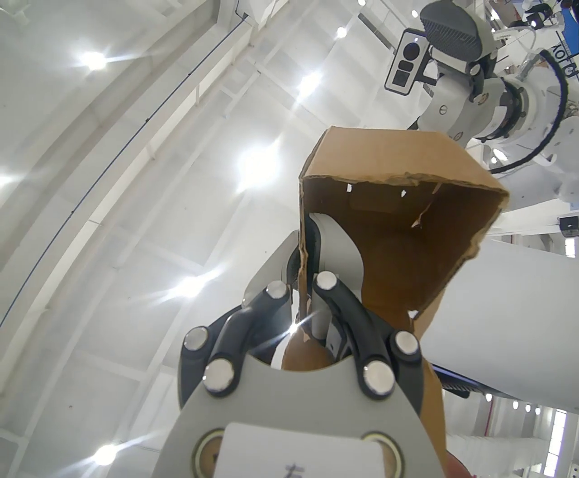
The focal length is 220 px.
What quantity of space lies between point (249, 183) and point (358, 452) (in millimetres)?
3753

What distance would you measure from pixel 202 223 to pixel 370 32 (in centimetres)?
488.4

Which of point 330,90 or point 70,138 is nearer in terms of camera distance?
point 70,138

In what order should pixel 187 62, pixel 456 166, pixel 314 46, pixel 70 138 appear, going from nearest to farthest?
pixel 456 166 < pixel 70 138 < pixel 187 62 < pixel 314 46

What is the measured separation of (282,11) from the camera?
144.65 inches

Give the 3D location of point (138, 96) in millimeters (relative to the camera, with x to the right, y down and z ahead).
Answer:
(-2197, -1863, 2861)

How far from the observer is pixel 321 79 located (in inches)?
152.82

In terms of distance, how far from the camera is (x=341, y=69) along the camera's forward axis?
398.5 cm

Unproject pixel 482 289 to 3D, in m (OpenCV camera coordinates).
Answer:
(0.276, 0.088, 0.314)

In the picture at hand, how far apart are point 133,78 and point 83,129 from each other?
94.7 cm

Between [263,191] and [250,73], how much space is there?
2.004 metres

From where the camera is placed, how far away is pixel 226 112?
3.454 meters

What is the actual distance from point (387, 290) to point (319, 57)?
4.892 metres

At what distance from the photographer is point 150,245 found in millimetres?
3219

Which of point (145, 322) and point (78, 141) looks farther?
point (145, 322)

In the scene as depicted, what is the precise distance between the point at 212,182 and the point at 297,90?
7.172 ft

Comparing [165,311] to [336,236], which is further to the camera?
[165,311]

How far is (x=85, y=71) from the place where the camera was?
234.5 centimetres

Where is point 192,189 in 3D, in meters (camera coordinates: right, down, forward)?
(-1.613, -0.633, 3.374)

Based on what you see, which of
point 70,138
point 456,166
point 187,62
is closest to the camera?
point 456,166

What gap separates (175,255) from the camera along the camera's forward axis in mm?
3339

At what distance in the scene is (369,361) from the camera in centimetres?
6.0

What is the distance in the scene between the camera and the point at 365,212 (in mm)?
184
